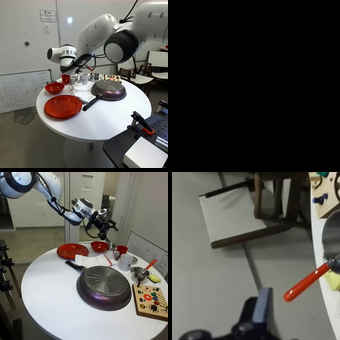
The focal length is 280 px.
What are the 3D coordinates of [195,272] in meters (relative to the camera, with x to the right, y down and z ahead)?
(-0.315, 0.088, 1.564)

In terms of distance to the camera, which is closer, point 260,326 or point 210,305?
point 260,326

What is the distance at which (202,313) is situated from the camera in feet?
4.63

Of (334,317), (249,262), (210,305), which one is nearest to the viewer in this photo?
(334,317)

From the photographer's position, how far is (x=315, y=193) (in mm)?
564

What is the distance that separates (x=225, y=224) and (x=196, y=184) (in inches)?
19.66

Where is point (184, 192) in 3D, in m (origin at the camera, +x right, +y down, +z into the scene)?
(-0.464, -0.420, 2.000)

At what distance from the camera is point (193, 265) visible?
159.3 cm

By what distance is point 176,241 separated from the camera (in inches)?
65.97

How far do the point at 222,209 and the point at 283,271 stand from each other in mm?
564

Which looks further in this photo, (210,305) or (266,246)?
(266,246)

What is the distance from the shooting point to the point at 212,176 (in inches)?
87.87

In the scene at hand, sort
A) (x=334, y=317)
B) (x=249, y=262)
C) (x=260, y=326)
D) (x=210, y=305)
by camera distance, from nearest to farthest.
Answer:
(x=260, y=326) → (x=334, y=317) → (x=210, y=305) → (x=249, y=262)

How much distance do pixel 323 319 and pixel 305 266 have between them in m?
0.41

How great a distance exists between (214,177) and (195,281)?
1012mm

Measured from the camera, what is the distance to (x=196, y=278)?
1.54 metres

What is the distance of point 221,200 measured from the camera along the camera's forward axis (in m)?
1.92

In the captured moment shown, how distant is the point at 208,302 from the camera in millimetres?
1464

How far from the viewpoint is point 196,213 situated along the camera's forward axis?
1888 millimetres

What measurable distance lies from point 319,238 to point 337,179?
0.16m

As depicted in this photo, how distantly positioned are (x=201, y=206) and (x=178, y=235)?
0.26m

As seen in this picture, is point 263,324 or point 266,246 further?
point 266,246

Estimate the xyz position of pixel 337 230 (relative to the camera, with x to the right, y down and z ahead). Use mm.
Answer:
(130, -40, 441)
